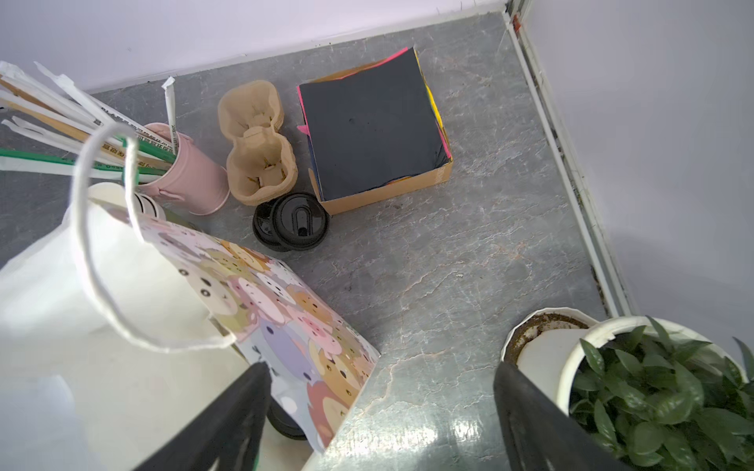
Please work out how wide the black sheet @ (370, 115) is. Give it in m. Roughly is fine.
Best guess: 0.20 metres.

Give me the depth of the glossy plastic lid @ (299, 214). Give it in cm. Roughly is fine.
About 40 centimetres from the camera.

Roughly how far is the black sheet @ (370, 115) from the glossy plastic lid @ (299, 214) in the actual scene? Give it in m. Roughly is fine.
approx 0.18 metres

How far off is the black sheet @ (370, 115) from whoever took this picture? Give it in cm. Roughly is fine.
I'd say 42 centimetres.

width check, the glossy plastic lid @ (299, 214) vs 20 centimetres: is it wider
no

